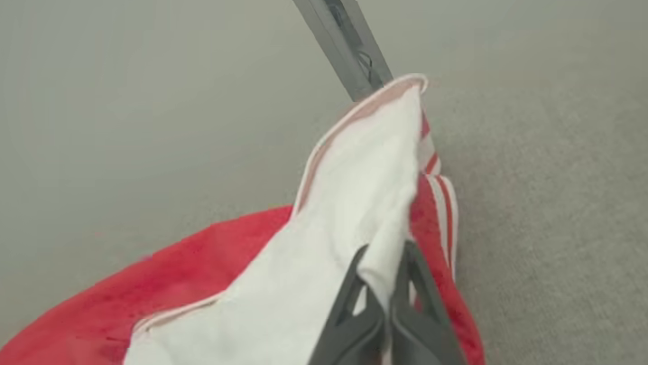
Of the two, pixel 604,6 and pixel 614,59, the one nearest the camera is pixel 614,59.
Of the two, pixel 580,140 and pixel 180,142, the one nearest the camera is pixel 580,140.
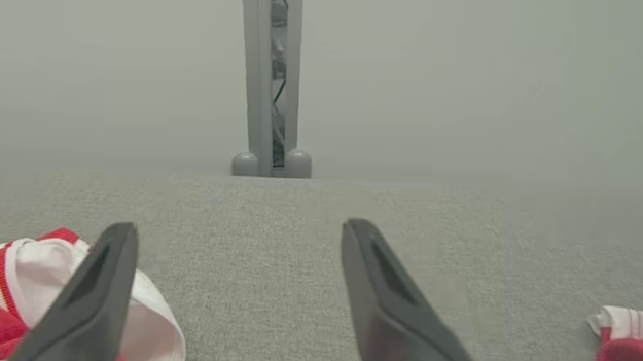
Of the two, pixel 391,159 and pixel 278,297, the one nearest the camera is pixel 278,297.
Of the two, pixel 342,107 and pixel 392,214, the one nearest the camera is pixel 392,214.
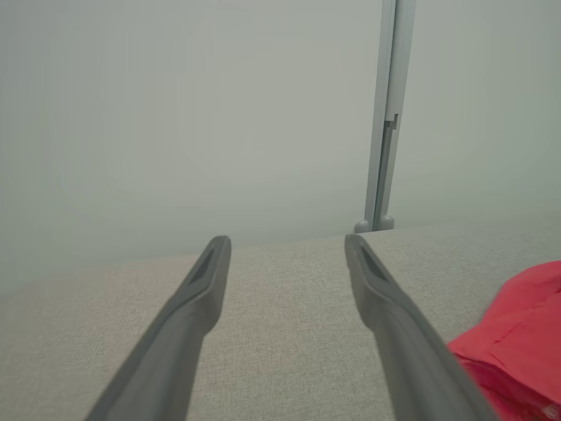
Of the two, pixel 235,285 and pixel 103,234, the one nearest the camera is pixel 235,285.
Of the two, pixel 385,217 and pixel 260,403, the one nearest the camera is pixel 260,403.
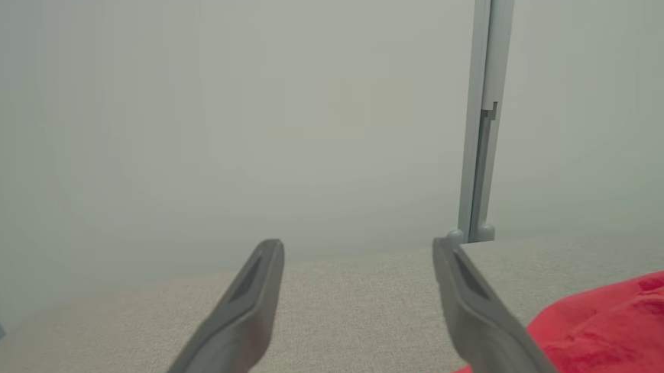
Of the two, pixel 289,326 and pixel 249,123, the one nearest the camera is pixel 289,326.
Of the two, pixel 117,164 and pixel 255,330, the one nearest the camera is pixel 255,330.
